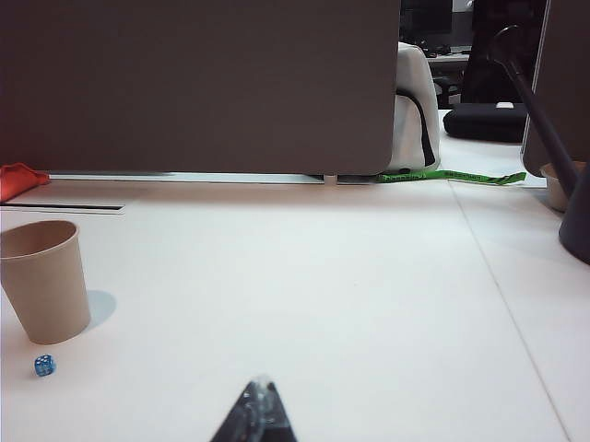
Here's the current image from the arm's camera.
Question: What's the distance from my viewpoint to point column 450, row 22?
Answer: 3632 mm.

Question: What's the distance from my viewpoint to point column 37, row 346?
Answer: 370 mm.

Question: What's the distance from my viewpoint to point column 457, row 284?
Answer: 433 mm.

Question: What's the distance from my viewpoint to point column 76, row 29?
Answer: 661 mm.

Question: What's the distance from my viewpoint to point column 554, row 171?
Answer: 596 mm.

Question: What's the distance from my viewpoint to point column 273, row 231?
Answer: 563 mm.

